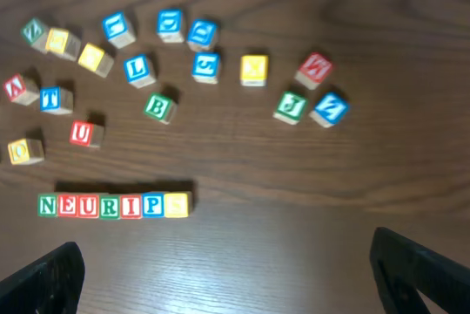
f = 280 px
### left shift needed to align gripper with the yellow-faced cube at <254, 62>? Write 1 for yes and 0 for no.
0

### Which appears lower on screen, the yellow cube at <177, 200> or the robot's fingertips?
The robot's fingertips are lower in the photo.

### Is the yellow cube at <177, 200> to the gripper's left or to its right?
Going by the photo, left.

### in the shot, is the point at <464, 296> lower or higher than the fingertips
The point at <464, 296> is lower in the shot.

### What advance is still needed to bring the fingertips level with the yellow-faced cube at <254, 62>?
Approx. 0.298 m.

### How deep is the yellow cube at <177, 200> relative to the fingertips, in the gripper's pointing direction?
Approx. 0.232 m.

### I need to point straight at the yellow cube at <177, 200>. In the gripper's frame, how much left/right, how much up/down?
It's 0.053 m left and 0.130 m down in the gripper's frame.

